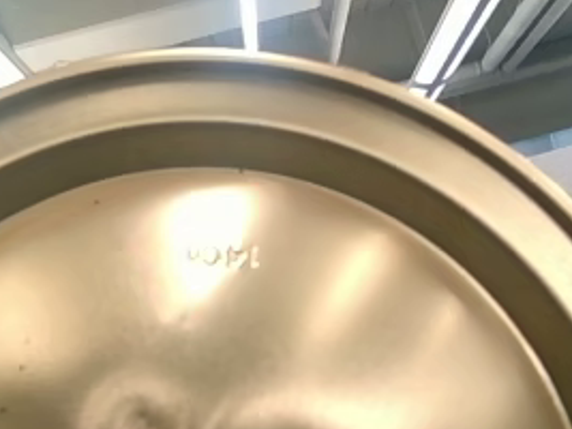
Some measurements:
If you measured from the camera, how much farther would the spot at pixel (442, 71) be than the gold lid @ (198, 329)? Tell me briefly.
4294 millimetres behind.
Let me check the distance from the spot at pixel (442, 71) to the gold lid @ (198, 329). Tell me briefly.
approx 4438 millimetres
Is the spot at pixel (256, 365) at less than 60 millimetres from the camera? True or false?
False
Say whether the spot at pixel (279, 3) sits closer to the lens than the spot at pixel (288, 354) does. True or false?
False
I'd like the distance from the camera to the spot at pixel (330, 294). Tell me briefly.
Close to 147 millimetres.
Give the 3D distance separating the spot at pixel (256, 365) and the spot at pixel (213, 370). Tell me briefly.
Estimated: 7 millimetres.
